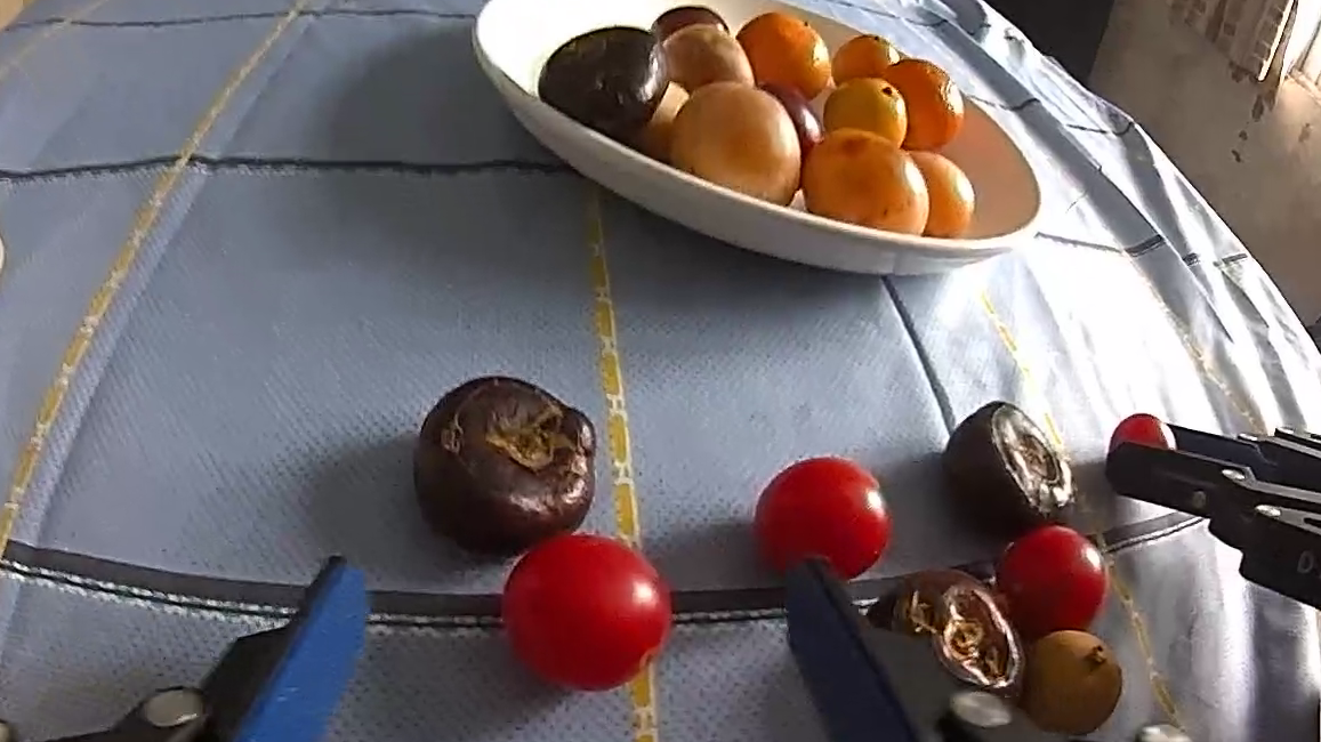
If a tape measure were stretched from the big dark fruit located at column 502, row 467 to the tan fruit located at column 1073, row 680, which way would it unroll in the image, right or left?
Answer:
right
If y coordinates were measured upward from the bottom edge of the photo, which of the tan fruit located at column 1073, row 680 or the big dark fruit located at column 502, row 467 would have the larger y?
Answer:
the big dark fruit
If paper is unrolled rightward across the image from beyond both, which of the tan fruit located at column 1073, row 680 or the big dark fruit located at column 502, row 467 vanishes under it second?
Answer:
the tan fruit
